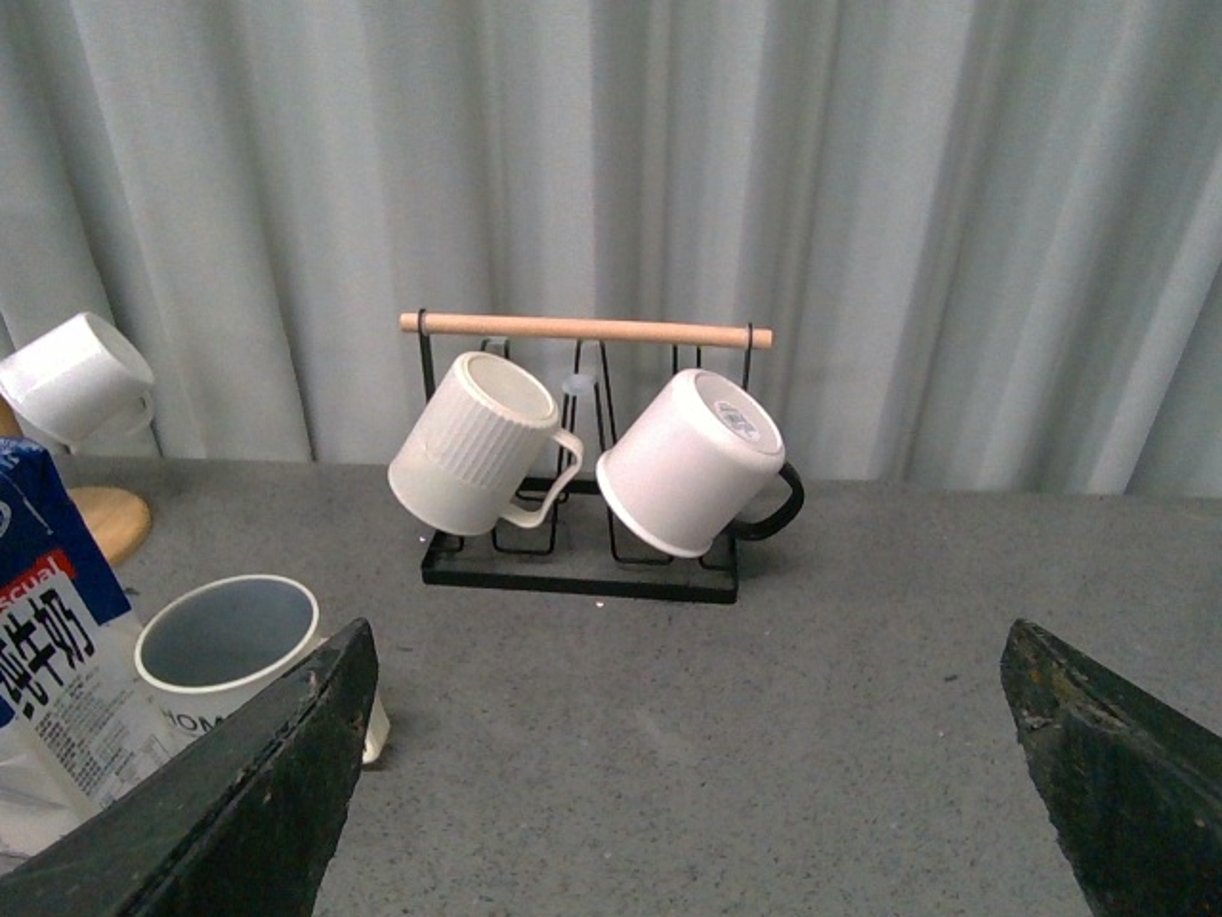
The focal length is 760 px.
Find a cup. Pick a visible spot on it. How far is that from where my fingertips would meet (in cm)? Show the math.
Where the fingertips would meet: at (672, 638), depth ≈ 10.0 cm
Cup: at (482, 430), depth ≈ 46.1 cm
Forward = object depth − fingertip depth = 46.1 − 10.0 = 36.1 cm
Right of the fingertips ≈ -8.7 cm
Down from the fingertips ≈ -4.5 cm
Distance = √(forward² + right² + down²) = √(36.1² + (-8.7)² + (-4.5)²) = 37.4 cm
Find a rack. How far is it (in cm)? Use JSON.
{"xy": [583, 553], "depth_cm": 57.9}
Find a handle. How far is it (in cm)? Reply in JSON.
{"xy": [524, 516], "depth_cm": 52.5}
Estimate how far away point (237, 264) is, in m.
0.60
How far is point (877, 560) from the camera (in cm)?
58.4
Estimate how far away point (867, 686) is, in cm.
47.0
